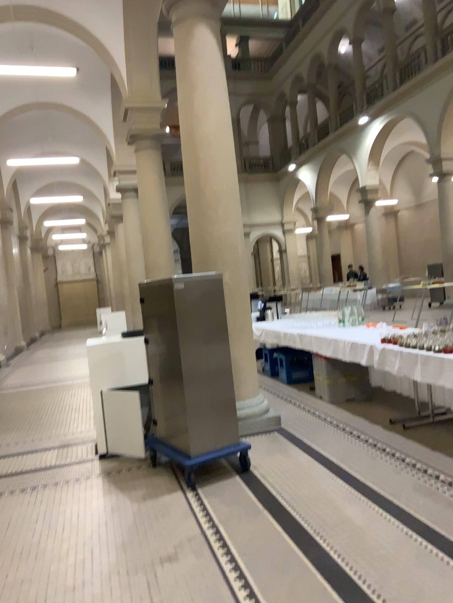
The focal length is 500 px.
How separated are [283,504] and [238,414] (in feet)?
5.18

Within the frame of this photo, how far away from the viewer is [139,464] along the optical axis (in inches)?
162

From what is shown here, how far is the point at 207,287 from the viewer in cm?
365

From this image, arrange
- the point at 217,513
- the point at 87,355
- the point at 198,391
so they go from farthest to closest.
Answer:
the point at 87,355 > the point at 198,391 > the point at 217,513

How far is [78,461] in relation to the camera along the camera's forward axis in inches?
169

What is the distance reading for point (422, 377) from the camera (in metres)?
3.79

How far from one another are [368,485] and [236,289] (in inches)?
87.7

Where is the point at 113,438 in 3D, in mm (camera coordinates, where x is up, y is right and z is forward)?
(-1198, -987, 4352)

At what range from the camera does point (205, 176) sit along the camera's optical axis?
185 inches

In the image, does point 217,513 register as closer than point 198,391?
Yes

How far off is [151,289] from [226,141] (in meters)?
1.83

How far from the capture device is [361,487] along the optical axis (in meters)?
3.22

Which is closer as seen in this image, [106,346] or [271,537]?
[271,537]

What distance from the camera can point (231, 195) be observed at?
15.6 feet

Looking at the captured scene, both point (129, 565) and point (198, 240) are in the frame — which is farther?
point (198, 240)

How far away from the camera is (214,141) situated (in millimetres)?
4727

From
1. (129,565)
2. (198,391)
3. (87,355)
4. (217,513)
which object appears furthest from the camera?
(87,355)

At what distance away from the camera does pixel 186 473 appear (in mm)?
3656

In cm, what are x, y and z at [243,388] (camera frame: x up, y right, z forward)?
(-87, 15, 491)

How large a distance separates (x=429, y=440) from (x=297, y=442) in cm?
107

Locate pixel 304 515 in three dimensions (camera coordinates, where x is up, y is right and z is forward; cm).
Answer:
(-126, 45, 292)

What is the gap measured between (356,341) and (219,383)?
1.62 meters

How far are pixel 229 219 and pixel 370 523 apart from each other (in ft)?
9.59
